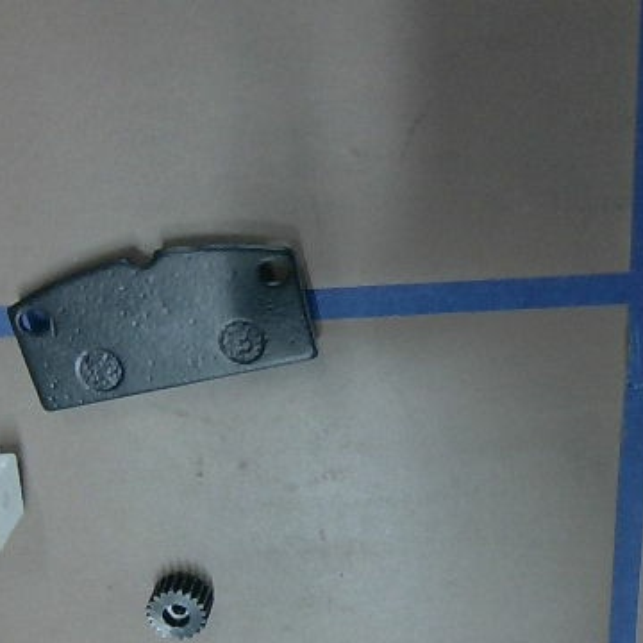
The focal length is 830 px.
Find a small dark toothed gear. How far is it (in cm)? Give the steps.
Pixel: (181, 599)
Edges: (179, 572), (179, 638)
Apparent size = 638 - 572 = 66 px
Physical size ~ 2.3 cm
Distance from the camera = focal length * physical size / apparent size = 830 * 2.3 / 66 = 28.9 cm
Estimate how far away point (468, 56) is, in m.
0.23
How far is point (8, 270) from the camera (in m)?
0.25
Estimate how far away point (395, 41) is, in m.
0.23
